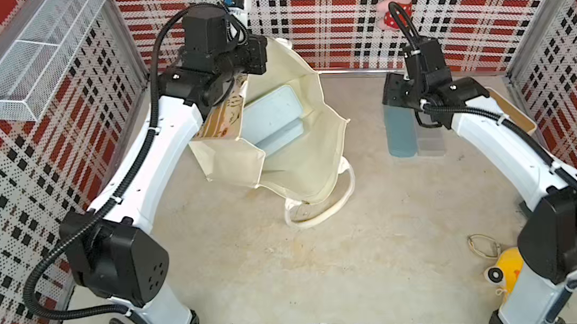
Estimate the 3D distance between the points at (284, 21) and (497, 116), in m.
0.738
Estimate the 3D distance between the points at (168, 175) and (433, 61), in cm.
45.5
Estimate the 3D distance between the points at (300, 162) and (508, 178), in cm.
52.4
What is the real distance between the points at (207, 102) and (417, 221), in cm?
60.3
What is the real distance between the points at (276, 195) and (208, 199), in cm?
28.3
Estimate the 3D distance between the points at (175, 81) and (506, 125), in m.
0.474
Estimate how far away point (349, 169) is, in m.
0.832
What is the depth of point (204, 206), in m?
0.953
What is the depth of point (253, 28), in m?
1.164
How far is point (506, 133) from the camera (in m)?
0.548
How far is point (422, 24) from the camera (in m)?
1.164
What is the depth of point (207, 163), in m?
0.965
